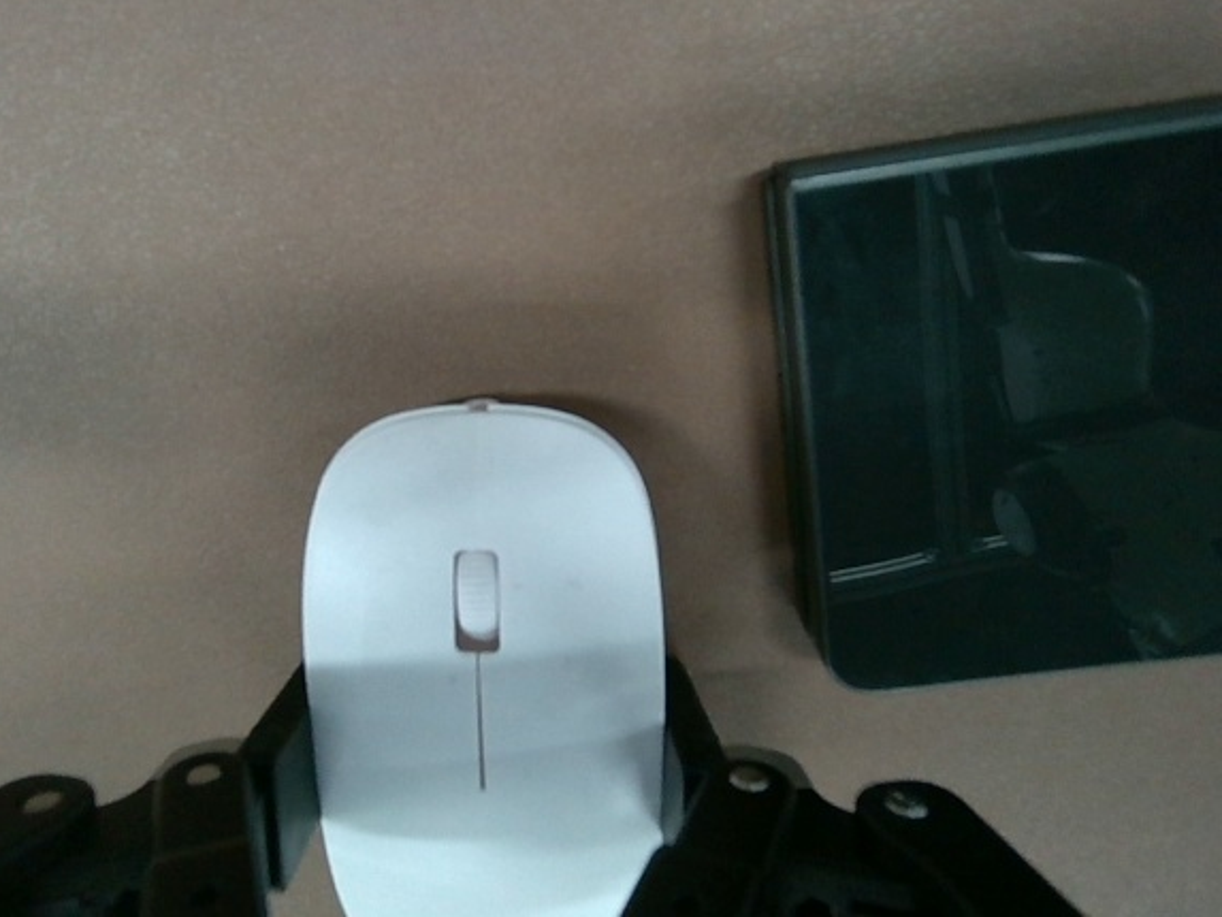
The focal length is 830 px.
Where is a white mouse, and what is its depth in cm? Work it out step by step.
Position in the image: (485, 596)
Endpoints: (306, 658), (662, 658)
Apparent size = 662 - 306 = 356 px
Real size ~ 5.6 cm
Depth = focal length * real size / apparent size = 830 * 5.6 / 356 = 13.1 cm
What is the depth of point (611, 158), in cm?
12.6
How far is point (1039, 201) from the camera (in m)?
0.110
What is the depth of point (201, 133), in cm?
12.8
